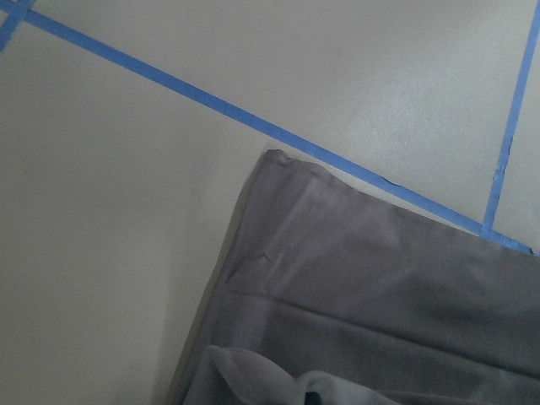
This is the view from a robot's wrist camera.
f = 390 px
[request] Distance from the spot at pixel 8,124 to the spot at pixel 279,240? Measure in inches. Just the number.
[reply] 8.0
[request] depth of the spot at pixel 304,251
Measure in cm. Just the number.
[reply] 29.5
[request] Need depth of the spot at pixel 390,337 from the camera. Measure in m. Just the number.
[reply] 0.301
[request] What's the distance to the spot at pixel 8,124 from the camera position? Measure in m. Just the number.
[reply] 0.263
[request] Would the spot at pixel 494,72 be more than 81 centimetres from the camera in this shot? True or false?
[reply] False.
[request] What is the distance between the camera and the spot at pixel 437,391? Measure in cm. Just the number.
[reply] 30.1
